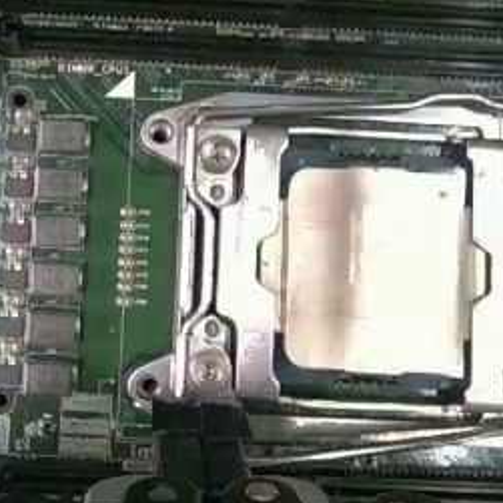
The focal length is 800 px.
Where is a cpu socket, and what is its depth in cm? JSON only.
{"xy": [367, 293], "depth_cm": 17.1}
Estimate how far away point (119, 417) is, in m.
0.174
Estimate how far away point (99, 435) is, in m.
0.173
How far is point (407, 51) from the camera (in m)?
0.183
